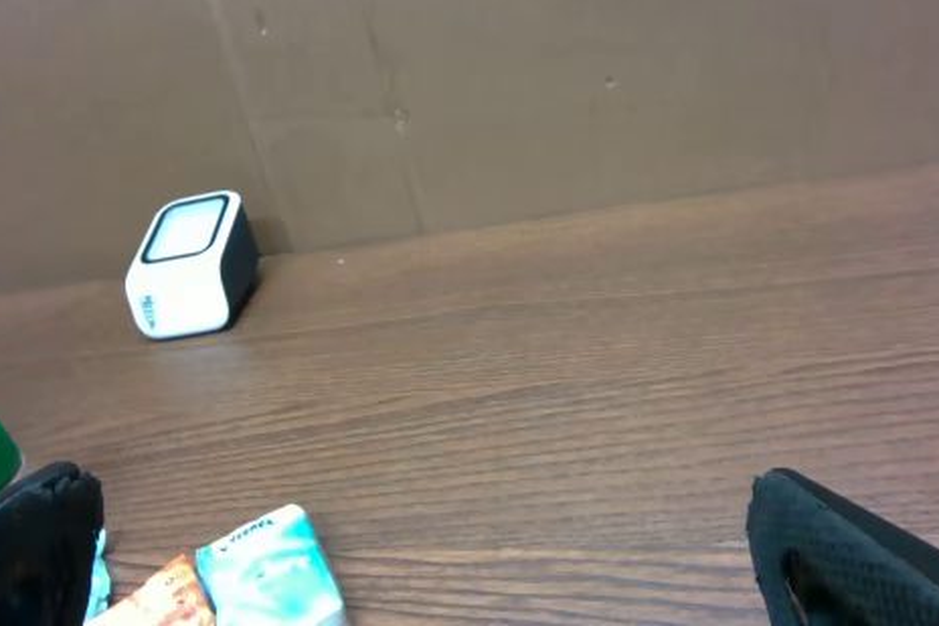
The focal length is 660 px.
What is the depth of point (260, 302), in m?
0.601
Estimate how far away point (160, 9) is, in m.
0.602
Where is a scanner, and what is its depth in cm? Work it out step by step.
Pixel: (191, 266)
Edge pixels: (127, 283), (258, 250)
Size in the image = √((258 − 127)² + (283 − 250)²) = 135 px
Actual size ≈ 12.0 cm
Distance = focal length × actual size / size in the image = 660 × 12.0 / 135 = 58.7 cm
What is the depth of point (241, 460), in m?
0.403
